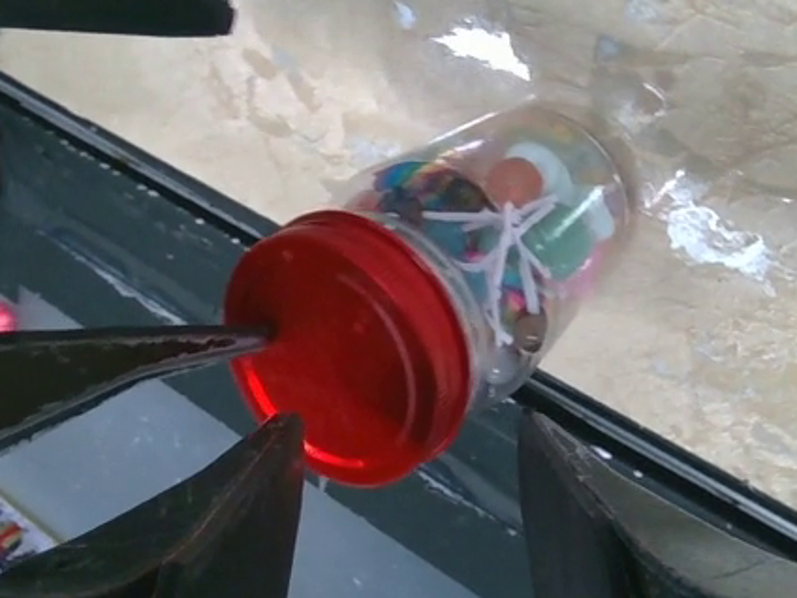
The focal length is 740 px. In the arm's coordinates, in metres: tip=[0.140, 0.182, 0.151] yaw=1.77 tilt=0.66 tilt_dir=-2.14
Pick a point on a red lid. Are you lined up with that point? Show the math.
Red lid: at (367, 358)
Where the gripper would land if lowered straight down: (428, 391)
Error right in the picture ≈ -0.014 m
Error up in the picture ≈ 0.005 m
Picture right, in the arm's axes = (cos(yaw), sin(yaw)) = (cos(1.77), sin(1.77)) = (-0.198, 0.980)
Picture up, in the arm's axes = (-sin(yaw), cos(yaw)) = (-0.980, -0.198)
Move = error right * picture right + error up * picture up = -0.014 * (-0.198, 0.980) + 0.005 * (-0.980, -0.198) = (-0.002, -0.015) m
Target = tip + move = (0.140, 0.182) + (-0.002, -0.015) = (0.138, 0.167) m
Length of the move = sqrt((-0.002)^2 + (-0.015)^2) = 0.015 m
Lined up (within 0.02 m)? 0.015 < 0.02, so yes
